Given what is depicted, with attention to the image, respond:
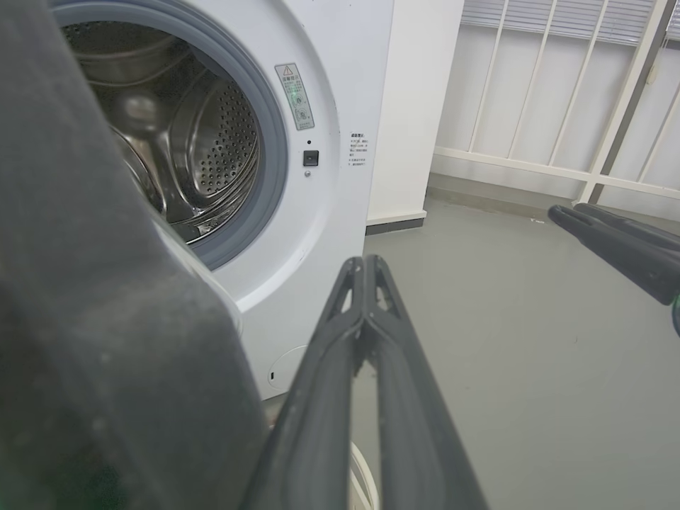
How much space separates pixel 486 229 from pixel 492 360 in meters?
0.767

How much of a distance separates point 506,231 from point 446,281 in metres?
0.537

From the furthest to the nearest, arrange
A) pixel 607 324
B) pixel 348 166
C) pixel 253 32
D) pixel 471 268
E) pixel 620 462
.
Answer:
pixel 471 268
pixel 607 324
pixel 620 462
pixel 348 166
pixel 253 32

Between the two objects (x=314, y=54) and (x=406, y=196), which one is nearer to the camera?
(x=314, y=54)

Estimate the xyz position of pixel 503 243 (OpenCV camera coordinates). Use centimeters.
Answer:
(64.5, -4.5, 132.4)

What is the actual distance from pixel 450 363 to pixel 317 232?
483 millimetres

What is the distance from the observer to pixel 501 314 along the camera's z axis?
95.8 centimetres

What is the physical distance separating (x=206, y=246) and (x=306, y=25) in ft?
1.028

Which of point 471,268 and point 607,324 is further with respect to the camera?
point 471,268

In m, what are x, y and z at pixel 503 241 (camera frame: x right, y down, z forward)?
(0.650, -0.051, 1.335)

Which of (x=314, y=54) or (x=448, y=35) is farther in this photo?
(x=448, y=35)

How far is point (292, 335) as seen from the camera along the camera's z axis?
0.631 meters

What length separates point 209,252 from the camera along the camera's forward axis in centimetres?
50.1

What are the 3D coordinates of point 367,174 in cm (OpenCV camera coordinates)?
(4.1, -12.0, 51.6)

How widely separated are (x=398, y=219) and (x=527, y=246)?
1.716ft

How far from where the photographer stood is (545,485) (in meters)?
0.566

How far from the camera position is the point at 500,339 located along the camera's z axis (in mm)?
871

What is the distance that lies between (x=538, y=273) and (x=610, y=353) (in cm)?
36.9

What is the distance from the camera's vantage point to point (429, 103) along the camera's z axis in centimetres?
117.9

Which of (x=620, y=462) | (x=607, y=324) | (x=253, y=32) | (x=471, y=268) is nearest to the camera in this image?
(x=253, y=32)

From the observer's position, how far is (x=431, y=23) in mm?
1035

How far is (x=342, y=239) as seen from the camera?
565mm

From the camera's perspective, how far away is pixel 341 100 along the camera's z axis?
45.0 cm
